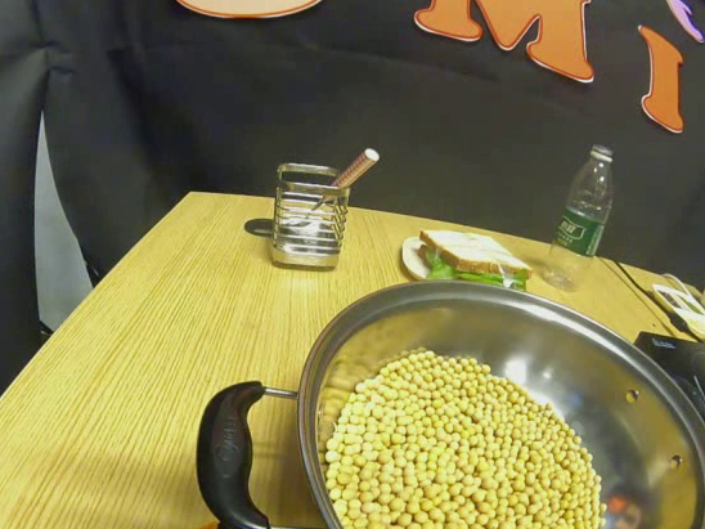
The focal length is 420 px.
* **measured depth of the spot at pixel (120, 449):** 171 mm
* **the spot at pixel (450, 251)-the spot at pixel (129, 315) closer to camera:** the spot at pixel (129, 315)
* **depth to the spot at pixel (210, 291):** 342 mm
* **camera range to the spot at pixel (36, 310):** 558 mm
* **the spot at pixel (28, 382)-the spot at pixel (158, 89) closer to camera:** the spot at pixel (28, 382)
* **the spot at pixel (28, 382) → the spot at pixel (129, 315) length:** 104 mm
